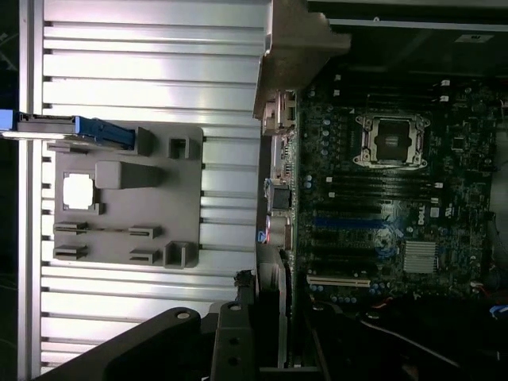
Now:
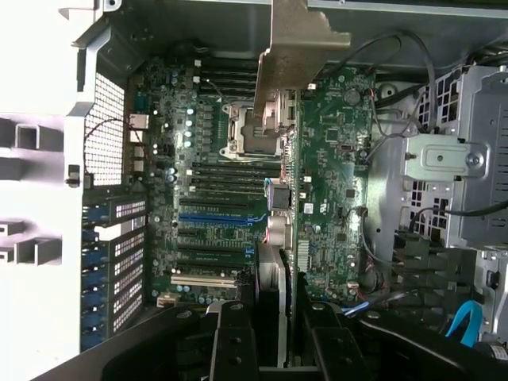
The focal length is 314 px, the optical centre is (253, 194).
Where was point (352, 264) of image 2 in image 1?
[478, 265]
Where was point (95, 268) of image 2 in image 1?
hidden
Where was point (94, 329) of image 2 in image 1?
hidden
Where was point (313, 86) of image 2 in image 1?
[447, 98]
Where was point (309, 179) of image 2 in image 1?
[440, 185]
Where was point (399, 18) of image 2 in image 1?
out of view
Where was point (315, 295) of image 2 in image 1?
[439, 294]
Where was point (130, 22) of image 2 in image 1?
hidden
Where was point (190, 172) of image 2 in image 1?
[330, 179]
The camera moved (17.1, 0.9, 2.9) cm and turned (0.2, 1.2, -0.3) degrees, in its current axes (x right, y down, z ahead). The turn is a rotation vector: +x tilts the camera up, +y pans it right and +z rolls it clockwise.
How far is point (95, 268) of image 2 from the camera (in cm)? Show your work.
Match in image 1: hidden, so can't triangulate
Estimated depth ~ 30.0 cm
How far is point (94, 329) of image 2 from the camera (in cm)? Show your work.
Match in image 1: hidden, so can't triangulate
Estimated depth ~ 30.4 cm
